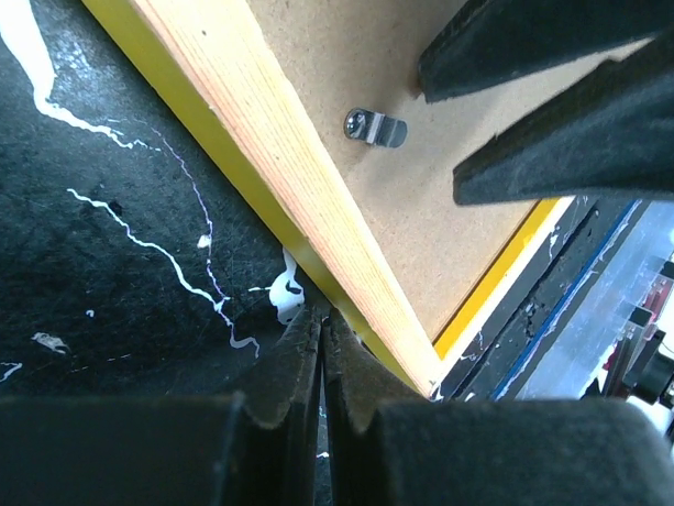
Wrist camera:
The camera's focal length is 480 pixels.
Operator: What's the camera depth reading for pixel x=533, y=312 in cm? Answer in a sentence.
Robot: The range from the camera to pixel x=533, y=312 is 35.3 cm.
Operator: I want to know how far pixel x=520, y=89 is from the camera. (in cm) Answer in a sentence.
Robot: The estimated depth of pixel x=520, y=89 from the camera is 16.8 cm.
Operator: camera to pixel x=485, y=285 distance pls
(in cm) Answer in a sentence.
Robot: From the viewpoint of this photo, pixel x=485, y=285 is 20.8 cm away.
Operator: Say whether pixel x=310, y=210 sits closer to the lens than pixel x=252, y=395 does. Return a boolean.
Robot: false
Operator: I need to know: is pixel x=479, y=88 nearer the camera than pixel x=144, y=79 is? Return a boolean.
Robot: false
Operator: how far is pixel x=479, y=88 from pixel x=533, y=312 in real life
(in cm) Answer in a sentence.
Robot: A straight line from pixel x=533, y=312 to pixel x=479, y=88 would be 27.1 cm long.
